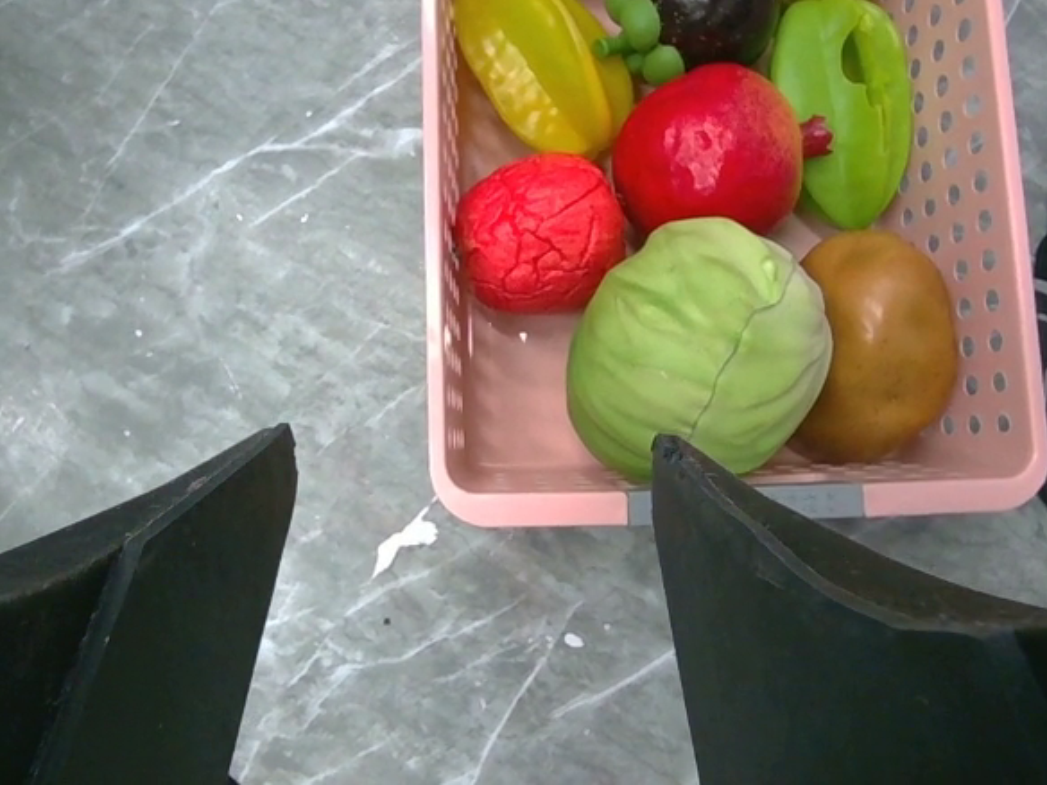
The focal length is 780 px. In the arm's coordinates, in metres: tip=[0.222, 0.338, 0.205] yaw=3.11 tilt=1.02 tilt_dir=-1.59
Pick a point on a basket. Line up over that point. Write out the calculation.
Basket: pixel (540, 506)
Spot straight below the gripper: (498, 459)
Offset right in the image ~ 0.016 m
Offset up in the image ~ -0.017 m
Image right, in the arm's axes = (cos(yaw), sin(yaw)) = (cos(3.11), sin(3.11)) = (-1.000, 0.032)
Image up, in the arm's axes = (-sin(yaw), cos(yaw)) = (-0.032, -1.000)
Move = offset right * image right + offset up * image up = 0.016 * (-1.000, 0.032) + (-0.017) * (-0.032, -1.000) = (-0.015, 0.018) m
Target = tip + move = (0.222, 0.338) + (-0.015, 0.018) = (0.207, 0.356) m
Distance to move = sqrt((-0.015)**2 + 0.018**2) = 0.023 m
Already lined up (within 0.02 m)? 0.023 >= 0.02, so no
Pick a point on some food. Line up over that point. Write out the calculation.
Food: pixel (700, 337)
Spot straight below the gripper: (498, 459)
Offset right in the image ~ 0.065 m
Offset up in the image ~ 0.036 m
Image right, in the arm's axes = (cos(yaw), sin(yaw)) = (cos(3.11), sin(3.11)) = (-1.000, 0.032)
Image up, in the arm's axes = (-sin(yaw), cos(yaw)) = (-0.032, -1.000)
Move = offset right * image right + offset up * image up = 0.065 * (-1.000, 0.032) + 0.036 * (-0.032, -1.000) = (-0.066, -0.034) m
Target = tip + move = (0.222, 0.338) + (-0.066, -0.034) = (0.156, 0.304) m
Distance to move = sqrt((-0.066)**2 + (-0.034)**2) = 0.074 m
Already lined up (within 0.02 m)? 0.074 >= 0.02, so no
